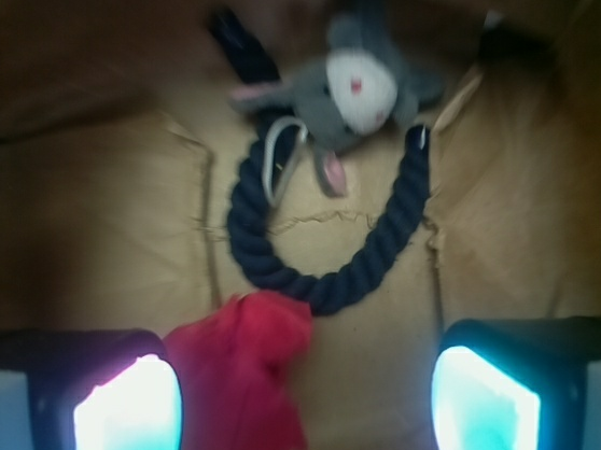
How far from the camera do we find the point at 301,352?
121 mm

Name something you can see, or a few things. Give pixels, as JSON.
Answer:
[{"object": "rope ring", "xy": [326, 239]}]

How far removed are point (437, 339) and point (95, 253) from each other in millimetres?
166

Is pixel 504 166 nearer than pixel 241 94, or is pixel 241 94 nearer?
pixel 241 94

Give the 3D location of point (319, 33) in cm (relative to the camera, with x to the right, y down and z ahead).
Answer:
(0.8, -8.3, 15.3)

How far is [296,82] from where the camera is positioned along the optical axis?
142mm

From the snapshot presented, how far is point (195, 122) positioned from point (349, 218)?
0.084 metres

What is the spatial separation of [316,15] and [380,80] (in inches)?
1.78

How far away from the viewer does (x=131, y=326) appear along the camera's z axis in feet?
0.517

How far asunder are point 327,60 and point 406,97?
1.37 inches

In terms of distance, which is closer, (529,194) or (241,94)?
(241,94)

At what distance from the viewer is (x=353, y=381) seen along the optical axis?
0.543 feet

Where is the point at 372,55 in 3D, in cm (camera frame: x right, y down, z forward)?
(2.7, -6.4, 13.4)

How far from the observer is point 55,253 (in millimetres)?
156

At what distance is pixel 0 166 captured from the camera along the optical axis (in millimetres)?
152

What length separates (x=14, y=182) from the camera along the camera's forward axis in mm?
154

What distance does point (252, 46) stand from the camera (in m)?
0.150

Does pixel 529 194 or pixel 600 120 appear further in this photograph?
pixel 529 194
